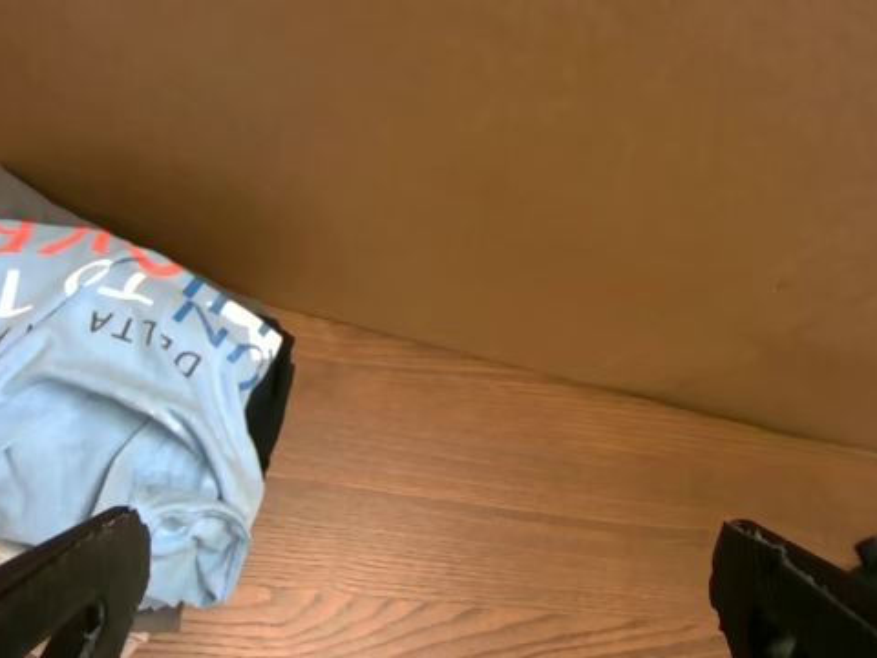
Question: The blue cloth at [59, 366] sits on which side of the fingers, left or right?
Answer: left

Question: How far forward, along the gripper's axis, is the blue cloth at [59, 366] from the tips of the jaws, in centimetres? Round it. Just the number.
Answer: 20

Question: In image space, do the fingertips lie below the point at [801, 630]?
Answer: no

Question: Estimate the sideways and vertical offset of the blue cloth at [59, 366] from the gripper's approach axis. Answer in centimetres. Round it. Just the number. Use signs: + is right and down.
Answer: (-20, 8)

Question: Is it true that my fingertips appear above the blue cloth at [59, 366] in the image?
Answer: no

